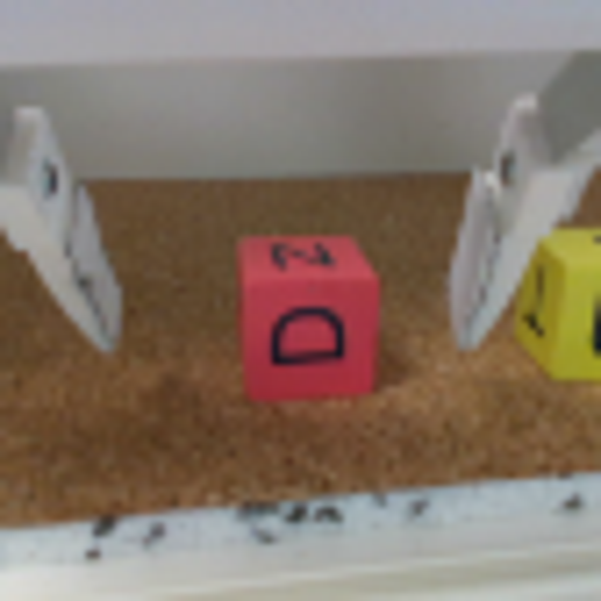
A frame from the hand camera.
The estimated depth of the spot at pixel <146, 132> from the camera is 44 centimetres.
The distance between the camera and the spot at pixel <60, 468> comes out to 17 centimetres.
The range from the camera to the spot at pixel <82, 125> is 44 centimetres.
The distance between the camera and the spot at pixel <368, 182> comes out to 44 centimetres.
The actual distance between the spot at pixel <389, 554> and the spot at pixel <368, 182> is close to 30 centimetres.
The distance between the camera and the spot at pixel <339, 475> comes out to 17 centimetres.
